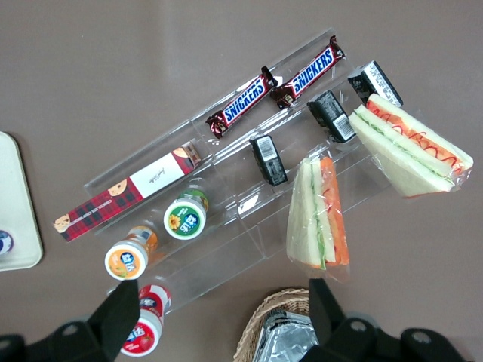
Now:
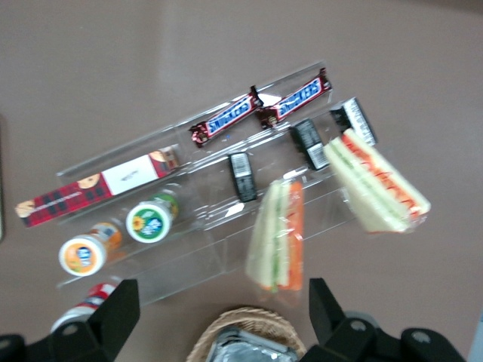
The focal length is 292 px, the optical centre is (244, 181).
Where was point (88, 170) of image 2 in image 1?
[114, 177]
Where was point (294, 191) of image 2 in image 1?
[325, 167]
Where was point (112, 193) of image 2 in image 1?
[142, 196]
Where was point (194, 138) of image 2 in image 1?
[212, 129]
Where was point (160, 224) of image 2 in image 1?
[195, 219]
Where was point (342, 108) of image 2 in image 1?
[362, 73]
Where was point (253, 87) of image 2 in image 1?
[264, 67]
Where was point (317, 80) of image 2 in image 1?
[328, 49]
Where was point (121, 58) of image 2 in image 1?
[127, 60]
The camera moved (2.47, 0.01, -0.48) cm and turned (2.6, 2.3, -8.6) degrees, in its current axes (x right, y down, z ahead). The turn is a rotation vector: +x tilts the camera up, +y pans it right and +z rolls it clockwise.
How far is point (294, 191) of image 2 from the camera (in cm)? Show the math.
In image 1: (325, 167)
Lens distortion: small
Corrected for the turn = (325, 167) rotated by (-2.6, -2.3, 8.6) degrees = (313, 192)
Shift in x = 313 − 294 = 19 px
Pixels from centre = 313 − 244 = 69 px
Depth = (focal length × move right − pixels from centre × move ahead) / shift = (292 × 2.47 − 69 × (-0.48)) / 19 = (721.24 − (-33.12)) / 19 = 754.36 / 19 = 39.7 cm
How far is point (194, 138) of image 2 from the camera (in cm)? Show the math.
In image 1: (212, 129)
Lens distortion: small
Corrected for the turn = (212, 129) rotated by (-2.6, -2.3, 8.6) degrees = (208, 137)
Shift in x = 208 − 194 = 14 px
Pixels from centre = 208 − 244 = -36 px
Depth = (focal length × move right − pixels from centre × move ahead) / shift = (292 × 2.47 − (-36) × (-0.48)) / 14 = (721.24 − 17.28) / 14 = 703.96 / 14 = 50.3 cm
